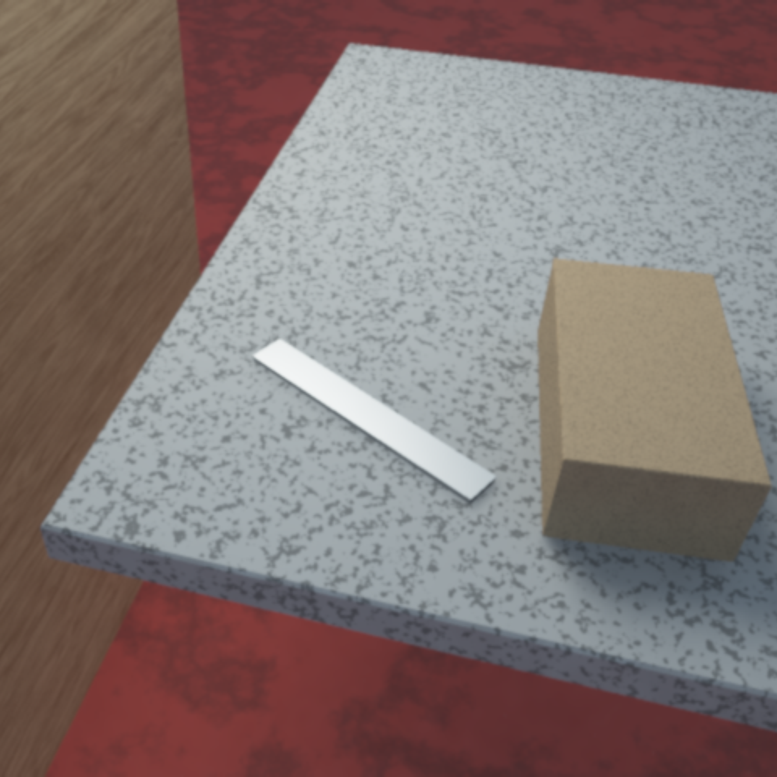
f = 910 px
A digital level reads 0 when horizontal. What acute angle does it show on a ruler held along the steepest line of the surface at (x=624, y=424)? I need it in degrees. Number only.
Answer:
0
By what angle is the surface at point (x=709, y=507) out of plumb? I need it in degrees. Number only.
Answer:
0
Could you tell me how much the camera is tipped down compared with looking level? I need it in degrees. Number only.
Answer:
42
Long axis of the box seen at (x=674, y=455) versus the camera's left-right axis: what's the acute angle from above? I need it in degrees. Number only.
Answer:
84
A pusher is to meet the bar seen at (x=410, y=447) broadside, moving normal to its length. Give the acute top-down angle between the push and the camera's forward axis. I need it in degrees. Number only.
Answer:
41
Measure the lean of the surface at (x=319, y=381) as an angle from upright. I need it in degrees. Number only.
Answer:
90
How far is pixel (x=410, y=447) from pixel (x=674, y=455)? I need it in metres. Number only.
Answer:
0.148
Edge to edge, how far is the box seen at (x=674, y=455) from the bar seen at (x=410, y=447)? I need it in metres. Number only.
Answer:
0.026
